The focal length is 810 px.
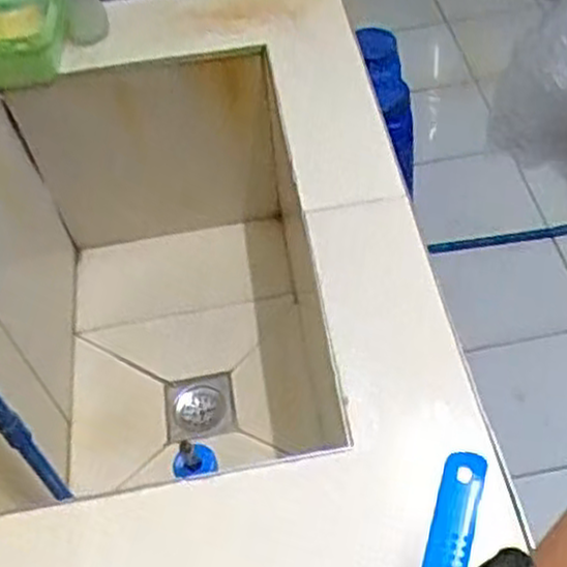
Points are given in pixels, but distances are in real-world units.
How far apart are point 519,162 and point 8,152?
136.7cm

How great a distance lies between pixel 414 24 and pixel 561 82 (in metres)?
0.989

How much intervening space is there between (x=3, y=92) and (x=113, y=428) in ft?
1.720

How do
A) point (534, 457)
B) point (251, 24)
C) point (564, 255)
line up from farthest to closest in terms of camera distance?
point (564, 255) > point (534, 457) > point (251, 24)

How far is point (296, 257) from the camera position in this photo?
1.363 meters

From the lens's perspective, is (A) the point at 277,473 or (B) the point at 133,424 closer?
(A) the point at 277,473

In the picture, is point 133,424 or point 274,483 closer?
point 274,483

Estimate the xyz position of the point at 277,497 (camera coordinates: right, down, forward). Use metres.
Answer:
(-0.005, 0.195, 0.747)

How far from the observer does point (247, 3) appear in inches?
46.53

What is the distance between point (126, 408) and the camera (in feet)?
4.204

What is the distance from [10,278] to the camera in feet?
4.379

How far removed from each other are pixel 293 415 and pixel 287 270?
251mm

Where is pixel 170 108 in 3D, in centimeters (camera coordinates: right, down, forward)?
(-17.3, -26.9, 126.3)

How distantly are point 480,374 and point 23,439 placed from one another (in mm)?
957

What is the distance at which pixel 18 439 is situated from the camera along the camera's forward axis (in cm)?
95.0

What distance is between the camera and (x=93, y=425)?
1263 mm

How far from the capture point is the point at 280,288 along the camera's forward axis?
1367 millimetres

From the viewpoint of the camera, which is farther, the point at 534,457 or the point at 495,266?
the point at 495,266

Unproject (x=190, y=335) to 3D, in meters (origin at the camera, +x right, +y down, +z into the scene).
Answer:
(-0.150, 0.086, 1.345)

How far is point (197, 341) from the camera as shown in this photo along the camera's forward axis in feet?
4.388

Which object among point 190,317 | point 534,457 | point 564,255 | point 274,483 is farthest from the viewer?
point 564,255

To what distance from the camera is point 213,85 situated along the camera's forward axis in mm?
1223

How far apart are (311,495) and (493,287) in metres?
1.290
